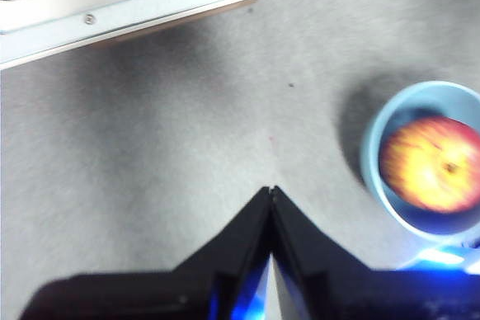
right or left: which way should the blue bowl @ x=431, y=97 be moved, in this photo, to come into line with the gripper?
=> left
Which side of the frame must the apple be shifted toward so it is in line with the gripper?
=> left
Compared with the apple, is the blue bowl @ x=431, y=97 down or up in the picture?
=> up
